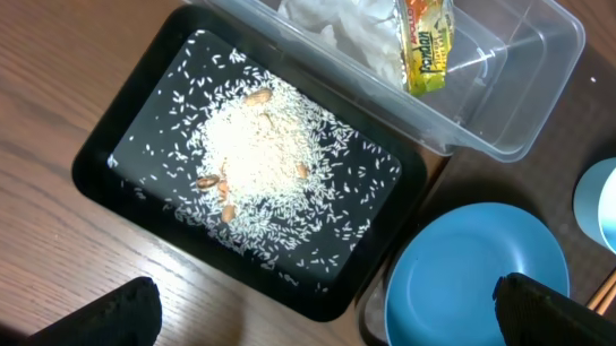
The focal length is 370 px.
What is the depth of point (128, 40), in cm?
33.2
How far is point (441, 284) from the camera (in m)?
0.40
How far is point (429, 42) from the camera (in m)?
0.34
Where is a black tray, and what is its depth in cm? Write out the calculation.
Pixel: (318, 304)
Edge pixels: (123, 85), (390, 246)
Size in the image = √((390 - 123)² + (246 - 85)²) = 312 px
Physical size ≈ 29.9 cm
Depth = focal length × physical size / size in the image = 370 × 29.9 / 312 = 35.5 cm
